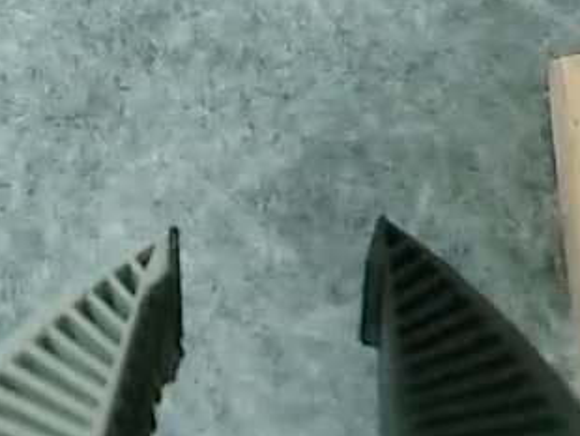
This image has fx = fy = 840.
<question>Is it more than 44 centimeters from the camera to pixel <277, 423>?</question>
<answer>No</answer>
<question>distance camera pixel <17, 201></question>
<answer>18.4 centimeters</answer>
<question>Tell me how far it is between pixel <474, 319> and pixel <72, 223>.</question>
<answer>10.5 centimeters</answer>
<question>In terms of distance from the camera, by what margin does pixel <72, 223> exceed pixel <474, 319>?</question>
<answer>7.6 centimeters</answer>
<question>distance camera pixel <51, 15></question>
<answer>18.6 centimeters</answer>
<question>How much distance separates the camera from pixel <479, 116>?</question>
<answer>19.5 centimeters</answer>
